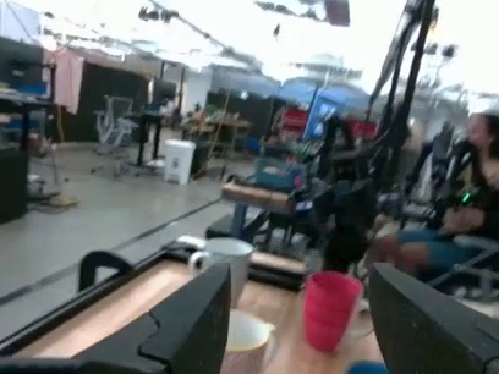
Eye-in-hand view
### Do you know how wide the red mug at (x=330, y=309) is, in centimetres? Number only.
7.5

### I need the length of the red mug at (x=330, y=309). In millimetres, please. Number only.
126

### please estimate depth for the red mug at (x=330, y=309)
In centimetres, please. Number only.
58.5

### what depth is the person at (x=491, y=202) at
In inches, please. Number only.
74.2

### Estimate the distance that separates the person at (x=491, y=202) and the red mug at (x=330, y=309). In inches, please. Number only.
64.3

